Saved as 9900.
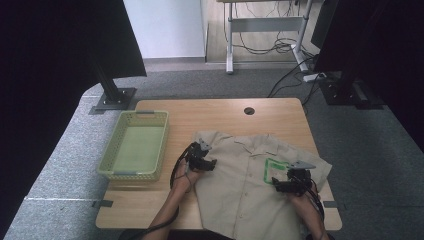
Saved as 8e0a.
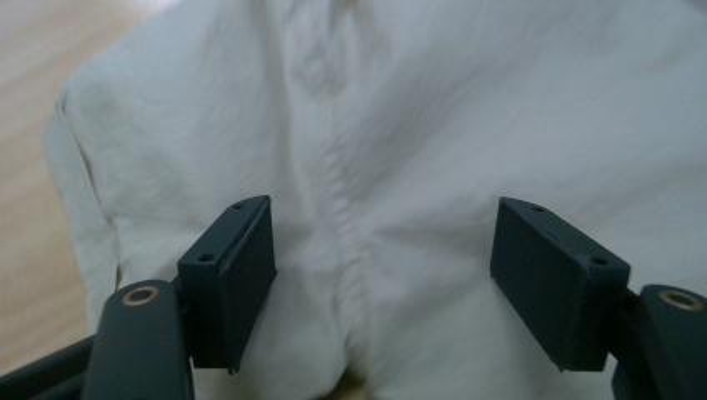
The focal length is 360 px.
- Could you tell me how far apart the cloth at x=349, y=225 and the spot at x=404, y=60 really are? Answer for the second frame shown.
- The distance of the cloth at x=349, y=225 from the spot at x=404, y=60 is about 2.5 inches.
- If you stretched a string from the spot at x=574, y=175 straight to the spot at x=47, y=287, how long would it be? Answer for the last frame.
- The real-world distance between the spot at x=574, y=175 and the spot at x=47, y=287 is approximately 6.7 inches.
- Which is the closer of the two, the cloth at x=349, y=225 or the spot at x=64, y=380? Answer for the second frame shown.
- Between the spot at x=64, y=380 and the cloth at x=349, y=225, the nearer to the camera turns out to be the spot at x=64, y=380.
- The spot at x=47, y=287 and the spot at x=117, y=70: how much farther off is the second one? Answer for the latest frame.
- From the camera, the spot at x=117, y=70 is more distant than the spot at x=47, y=287 by 1.4 inches.
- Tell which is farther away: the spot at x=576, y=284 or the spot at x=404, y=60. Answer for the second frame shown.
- Of the two, the spot at x=576, y=284 and the spot at x=404, y=60, the farther is the spot at x=404, y=60.
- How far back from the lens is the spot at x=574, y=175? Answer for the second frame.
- Along the camera's viewing axis, the spot at x=574, y=175 is 3.9 inches out.
